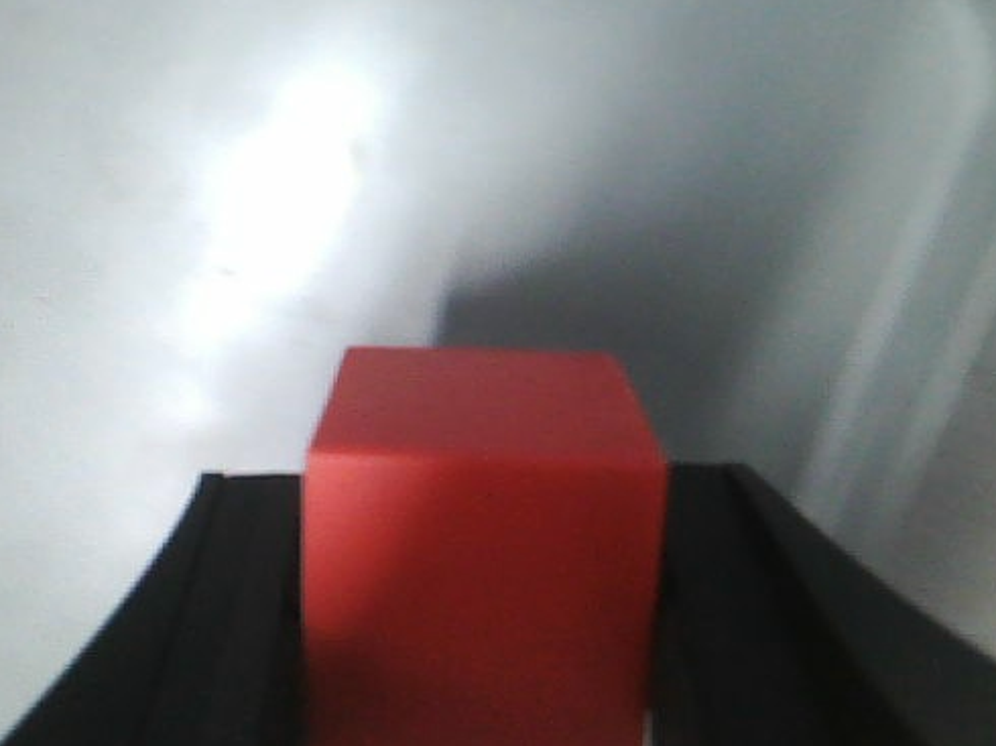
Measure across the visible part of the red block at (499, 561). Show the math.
True span: about 3.2 cm
Opposite edges: (304, 557), (658, 566)
Apparent span = sqrt((658 - 304)^2 + (566 - 557)^2) = 354 px
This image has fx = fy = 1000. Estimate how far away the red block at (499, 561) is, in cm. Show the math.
Distance = focal length * true span / apparent span = 1000 * 3.2 / 354 = 9.0 cm
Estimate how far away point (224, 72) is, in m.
0.186
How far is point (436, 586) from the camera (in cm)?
9.1
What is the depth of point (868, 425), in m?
0.193
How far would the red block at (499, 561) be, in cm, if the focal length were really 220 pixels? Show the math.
Distance = focal length * true span / apparent span = 220 * 3.2 / 354 = 2.0 cm
